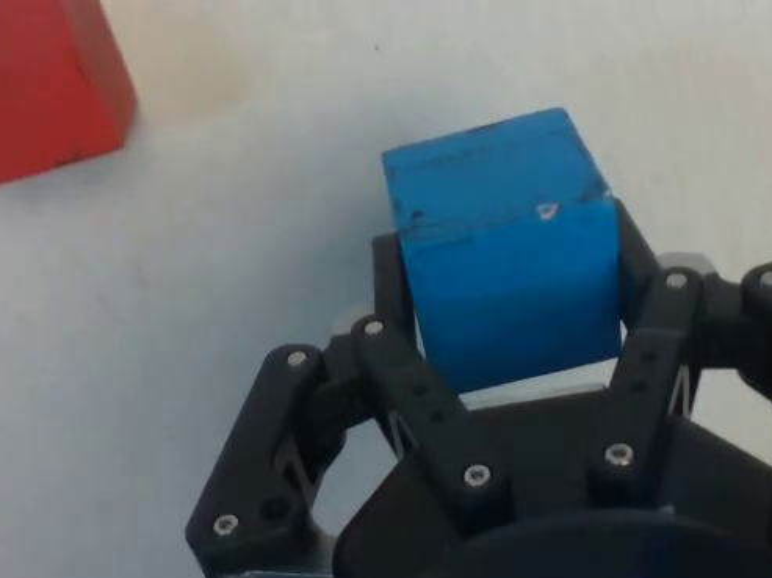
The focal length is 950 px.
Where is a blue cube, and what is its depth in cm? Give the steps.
Pixel: (509, 263)
Opposite edges: (407, 275), (617, 226)
Apparent size = sqrt((617 - 407)^2 + (275 - 226)^2) = 216 px
Physical size: about 4.5 cm
Depth = focal length * physical size / apparent size = 950 * 4.5 / 216 = 19.8 cm
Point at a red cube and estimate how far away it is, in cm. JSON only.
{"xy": [11, 86], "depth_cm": 26.1}
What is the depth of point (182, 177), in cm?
33.5
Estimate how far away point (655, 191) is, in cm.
36.1
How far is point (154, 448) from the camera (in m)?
0.399
